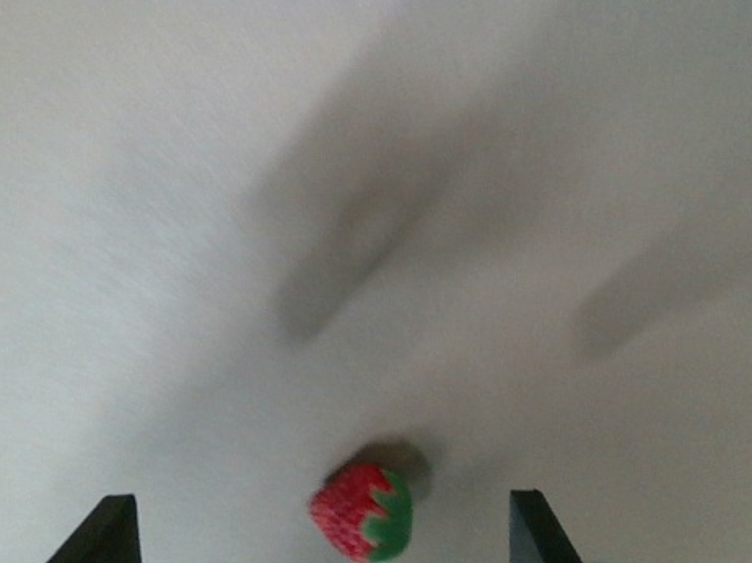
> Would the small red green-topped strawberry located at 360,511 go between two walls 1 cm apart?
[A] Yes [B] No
B
